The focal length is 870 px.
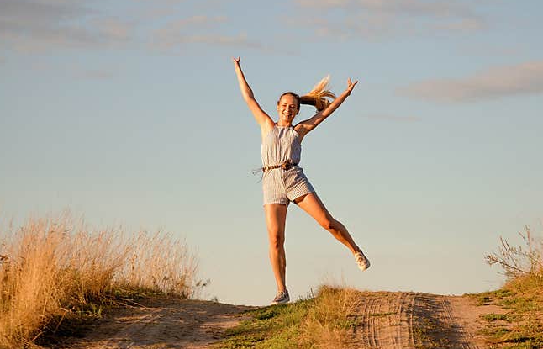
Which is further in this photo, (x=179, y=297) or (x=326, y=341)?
(x=179, y=297)

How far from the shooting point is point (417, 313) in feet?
38.7

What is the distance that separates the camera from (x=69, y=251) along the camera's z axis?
12.3m

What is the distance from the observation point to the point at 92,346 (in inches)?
407

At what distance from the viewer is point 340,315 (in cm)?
1114

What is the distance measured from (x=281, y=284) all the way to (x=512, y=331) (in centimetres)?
351

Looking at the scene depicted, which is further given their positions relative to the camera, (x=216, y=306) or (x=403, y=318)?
(x=216, y=306)

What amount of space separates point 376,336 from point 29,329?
160 inches

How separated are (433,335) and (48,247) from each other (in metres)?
5.20

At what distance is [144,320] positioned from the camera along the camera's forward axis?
462 inches

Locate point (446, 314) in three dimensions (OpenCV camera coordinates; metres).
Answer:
(2.46, 1.97, 12.11)

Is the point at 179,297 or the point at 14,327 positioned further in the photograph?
the point at 179,297

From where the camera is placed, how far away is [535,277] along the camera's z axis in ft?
44.2

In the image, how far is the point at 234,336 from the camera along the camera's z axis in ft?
37.2

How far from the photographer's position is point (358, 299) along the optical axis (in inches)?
494

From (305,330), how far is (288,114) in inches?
135

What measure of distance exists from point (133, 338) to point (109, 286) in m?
2.15

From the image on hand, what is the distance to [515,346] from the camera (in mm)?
10245

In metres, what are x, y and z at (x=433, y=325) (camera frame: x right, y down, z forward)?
(2.09, 1.94, 11.17)

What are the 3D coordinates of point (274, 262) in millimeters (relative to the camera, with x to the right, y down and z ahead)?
(43, 1284, 12635)

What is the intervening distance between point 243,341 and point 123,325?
1.61 m
